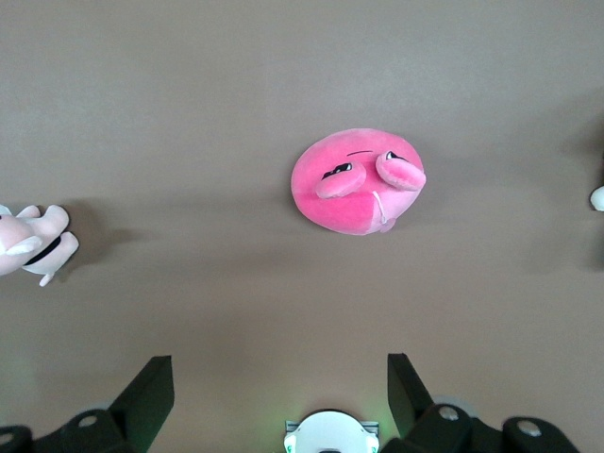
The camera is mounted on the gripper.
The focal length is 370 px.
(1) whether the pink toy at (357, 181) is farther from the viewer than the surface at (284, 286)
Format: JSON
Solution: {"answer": false}
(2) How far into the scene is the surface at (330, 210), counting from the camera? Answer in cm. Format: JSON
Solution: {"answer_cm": 50.0}
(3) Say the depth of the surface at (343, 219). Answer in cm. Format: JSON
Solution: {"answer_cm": 50.4}
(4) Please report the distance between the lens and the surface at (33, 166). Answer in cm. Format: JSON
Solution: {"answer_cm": 64.3}
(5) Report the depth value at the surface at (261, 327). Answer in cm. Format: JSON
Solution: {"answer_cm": 68.9}
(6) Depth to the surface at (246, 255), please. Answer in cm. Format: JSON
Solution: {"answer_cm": 65.6}
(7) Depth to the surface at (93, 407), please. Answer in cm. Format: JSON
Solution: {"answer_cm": 76.5}
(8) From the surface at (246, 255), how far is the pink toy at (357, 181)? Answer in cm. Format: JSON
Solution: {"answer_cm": 30.8}
